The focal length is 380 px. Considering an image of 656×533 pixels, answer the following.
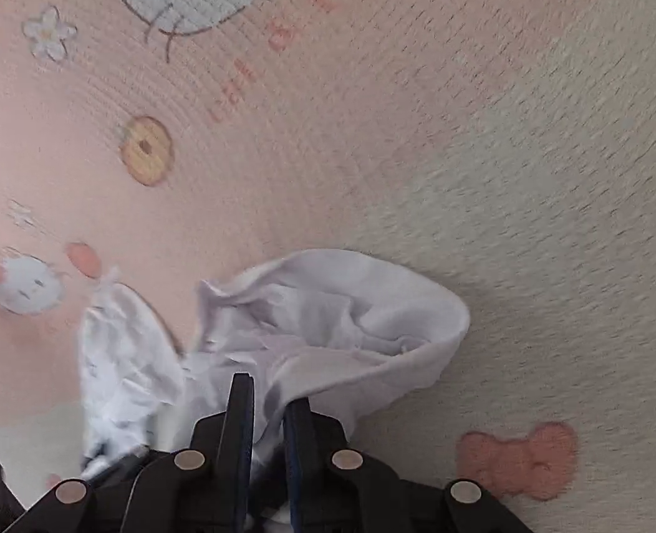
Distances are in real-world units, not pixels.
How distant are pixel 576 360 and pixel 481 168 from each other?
91 millimetres

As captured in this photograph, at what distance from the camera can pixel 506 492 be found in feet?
0.479

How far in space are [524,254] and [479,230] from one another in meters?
0.023

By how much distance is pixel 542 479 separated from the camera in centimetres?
13.4

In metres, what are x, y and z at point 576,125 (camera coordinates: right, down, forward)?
(0.103, -0.057, 0.125)

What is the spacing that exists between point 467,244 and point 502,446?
9.4cm

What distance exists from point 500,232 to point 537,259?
20 mm

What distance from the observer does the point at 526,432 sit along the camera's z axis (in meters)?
0.143

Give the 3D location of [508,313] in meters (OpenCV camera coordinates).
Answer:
(0.078, 0.019, 0.153)

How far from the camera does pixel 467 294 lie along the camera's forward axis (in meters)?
0.166

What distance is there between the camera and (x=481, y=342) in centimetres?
16.1

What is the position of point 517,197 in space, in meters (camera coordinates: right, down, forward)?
(0.081, -0.029, 0.148)

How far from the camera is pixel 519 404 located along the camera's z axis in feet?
0.481

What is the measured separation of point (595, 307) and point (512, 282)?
1.55 inches

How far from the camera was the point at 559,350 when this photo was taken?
5.36 inches

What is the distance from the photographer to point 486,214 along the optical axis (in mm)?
158

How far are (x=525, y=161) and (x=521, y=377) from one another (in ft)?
0.296

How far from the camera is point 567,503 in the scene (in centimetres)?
12.3
